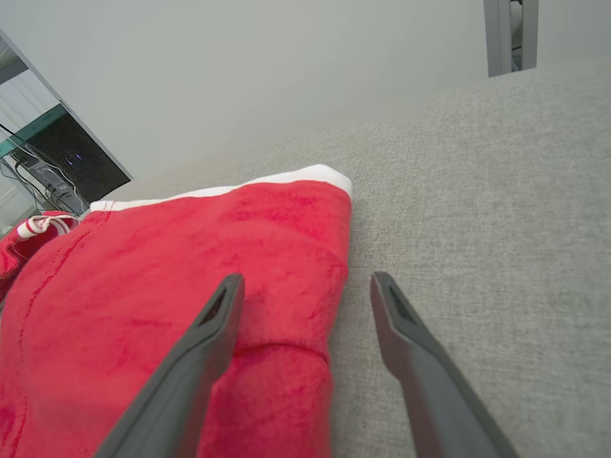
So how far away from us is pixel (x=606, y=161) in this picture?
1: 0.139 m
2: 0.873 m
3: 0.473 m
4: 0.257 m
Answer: 1: 0.139 m
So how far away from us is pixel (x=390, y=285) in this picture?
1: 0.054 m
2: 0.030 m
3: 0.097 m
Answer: 3: 0.097 m
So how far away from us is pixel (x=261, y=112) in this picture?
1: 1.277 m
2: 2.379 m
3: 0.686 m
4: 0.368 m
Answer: 3: 0.686 m
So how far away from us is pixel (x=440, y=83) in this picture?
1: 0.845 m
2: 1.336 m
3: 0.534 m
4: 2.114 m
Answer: 3: 0.534 m
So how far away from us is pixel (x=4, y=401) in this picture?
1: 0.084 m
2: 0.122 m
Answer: 2: 0.122 m
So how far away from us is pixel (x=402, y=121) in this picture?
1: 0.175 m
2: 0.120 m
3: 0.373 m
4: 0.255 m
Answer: 4: 0.255 m
